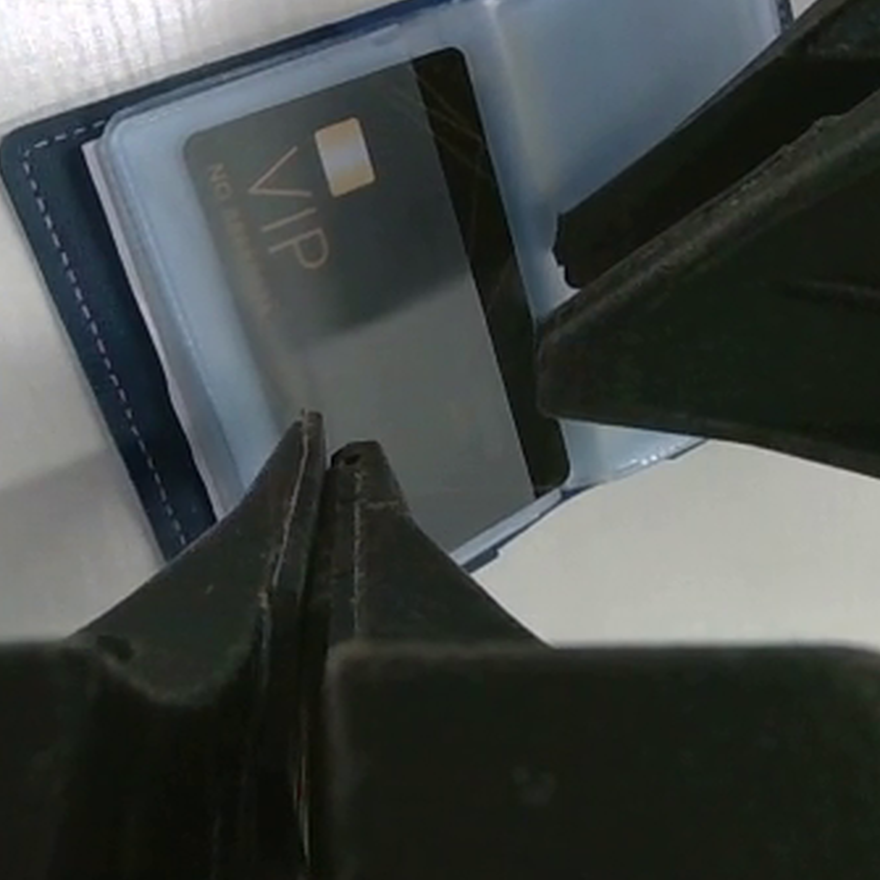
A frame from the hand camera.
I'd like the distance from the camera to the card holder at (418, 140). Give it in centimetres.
approximately 17.4 cm
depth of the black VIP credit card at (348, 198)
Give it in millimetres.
approximately 169 mm
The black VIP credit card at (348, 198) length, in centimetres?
approximately 8.4 cm
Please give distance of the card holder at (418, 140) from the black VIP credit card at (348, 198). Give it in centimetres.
approximately 1.7 cm
